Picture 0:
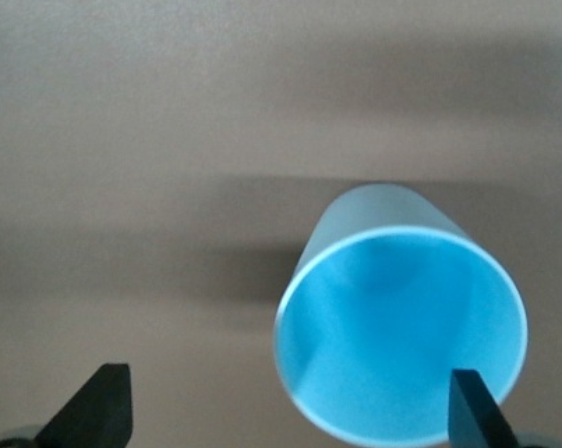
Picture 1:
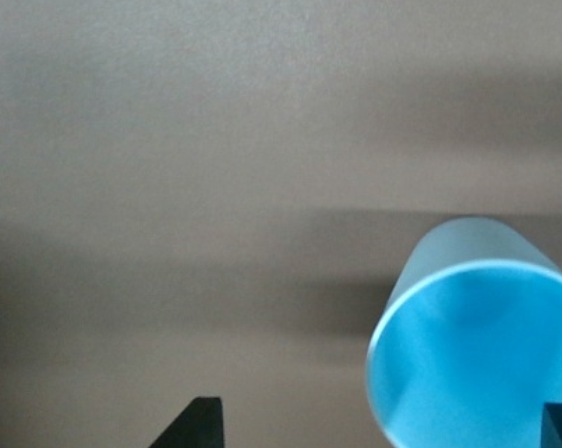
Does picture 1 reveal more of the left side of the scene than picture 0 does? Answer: yes
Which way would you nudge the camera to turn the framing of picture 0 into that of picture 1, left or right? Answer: left
